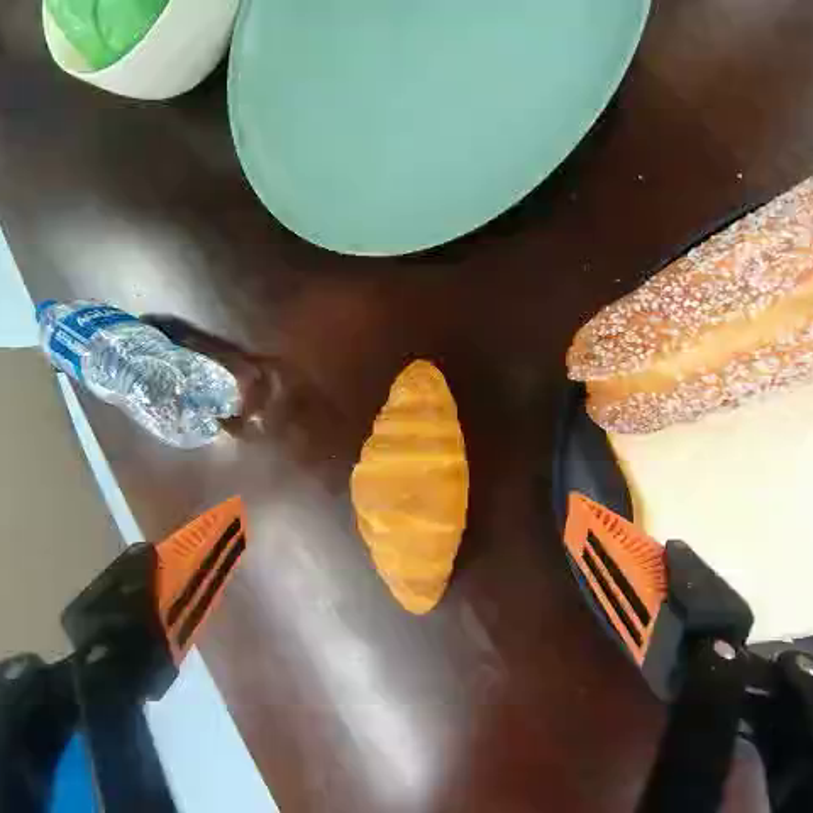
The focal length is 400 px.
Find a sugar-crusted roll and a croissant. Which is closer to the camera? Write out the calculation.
Sugar-crusted roll: at (754, 305), depth ≈ 12.9 cm
Croissant: at (412, 486), depth ≈ 20.6 cm
Depths: 12.9 < 20.6
Closer: sugar-crusted roll
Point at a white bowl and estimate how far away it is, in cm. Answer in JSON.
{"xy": [182, 51], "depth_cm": 25.9}
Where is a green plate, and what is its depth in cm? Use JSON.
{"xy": [432, 121], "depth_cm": 22.9}
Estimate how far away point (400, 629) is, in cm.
25.9
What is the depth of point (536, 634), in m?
0.226
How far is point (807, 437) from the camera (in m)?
0.158
